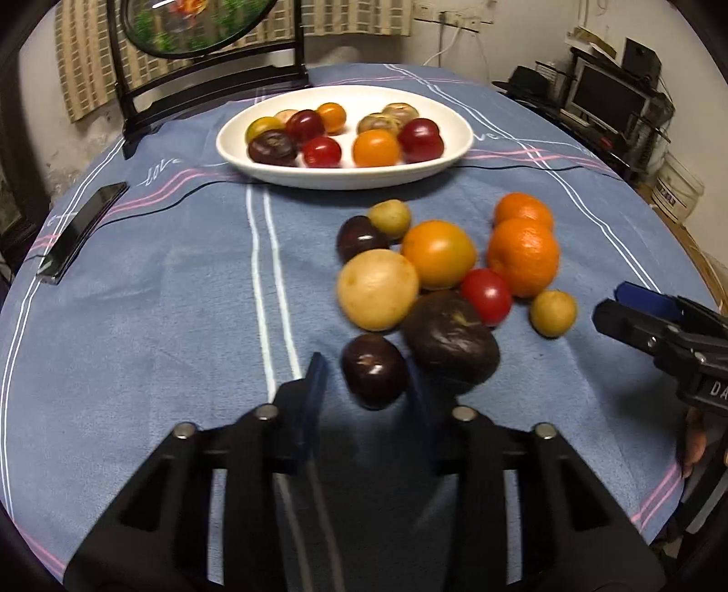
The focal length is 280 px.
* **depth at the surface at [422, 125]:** 20.1 centimeters.
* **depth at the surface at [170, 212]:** 19.4 centimeters.
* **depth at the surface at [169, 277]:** 15.3 centimeters.
